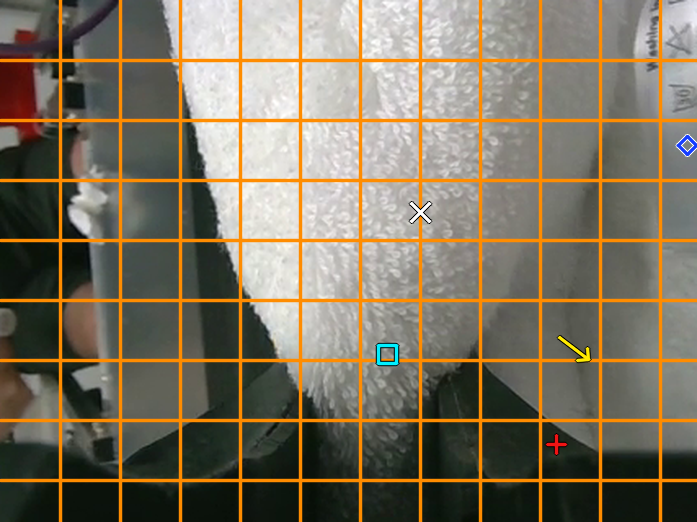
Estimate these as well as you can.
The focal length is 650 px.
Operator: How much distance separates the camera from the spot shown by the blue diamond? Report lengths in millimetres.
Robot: 106 mm
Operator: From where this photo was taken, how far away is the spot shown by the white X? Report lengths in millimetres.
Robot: 91 mm
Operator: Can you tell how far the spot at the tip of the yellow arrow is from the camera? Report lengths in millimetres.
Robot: 133 mm
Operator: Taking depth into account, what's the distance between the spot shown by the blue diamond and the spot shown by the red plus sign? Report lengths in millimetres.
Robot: 61 mm
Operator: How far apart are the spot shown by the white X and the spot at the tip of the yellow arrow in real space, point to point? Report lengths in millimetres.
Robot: 64 mm
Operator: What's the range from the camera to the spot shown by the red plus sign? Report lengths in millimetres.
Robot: 76 mm
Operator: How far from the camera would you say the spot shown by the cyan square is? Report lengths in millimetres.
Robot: 95 mm
